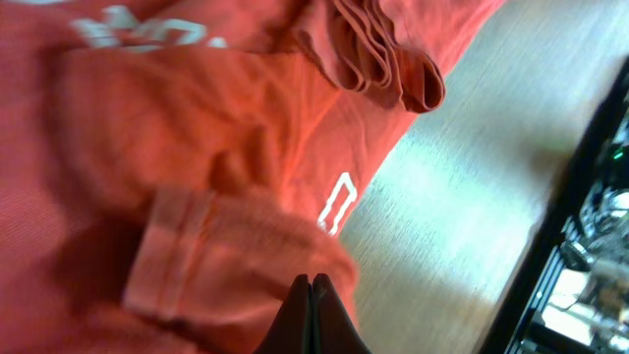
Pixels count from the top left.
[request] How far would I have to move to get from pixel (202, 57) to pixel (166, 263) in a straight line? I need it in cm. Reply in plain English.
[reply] The 3D distance between pixel (202, 57) and pixel (166, 263) comes to 7.5 cm.
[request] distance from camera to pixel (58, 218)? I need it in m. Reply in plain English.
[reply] The distance from the camera to pixel (58, 218) is 0.105 m.
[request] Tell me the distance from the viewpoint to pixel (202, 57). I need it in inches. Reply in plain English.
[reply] The camera is separated from pixel (202, 57) by 4.5 in.
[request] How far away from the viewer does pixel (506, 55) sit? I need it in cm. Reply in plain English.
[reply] The z-distance from the camera to pixel (506, 55) is 29.8 cm.
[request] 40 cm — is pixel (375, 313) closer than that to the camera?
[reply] Yes
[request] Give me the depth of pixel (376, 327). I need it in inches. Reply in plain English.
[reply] The distance between the lens and pixel (376, 327) is 10.1 in.
